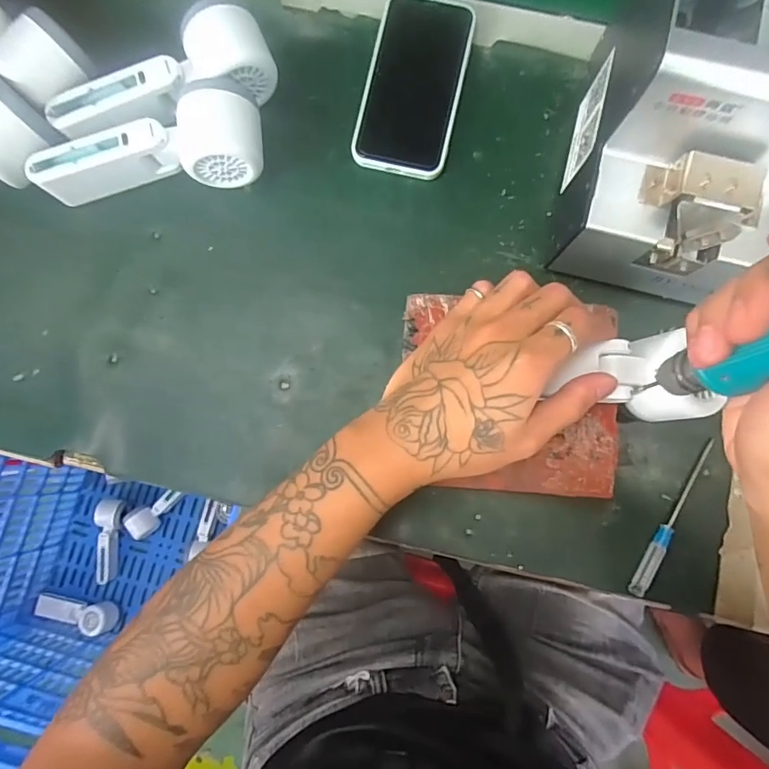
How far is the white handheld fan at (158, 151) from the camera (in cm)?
36.7
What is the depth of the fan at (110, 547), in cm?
102.6
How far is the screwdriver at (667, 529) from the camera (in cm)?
35.3
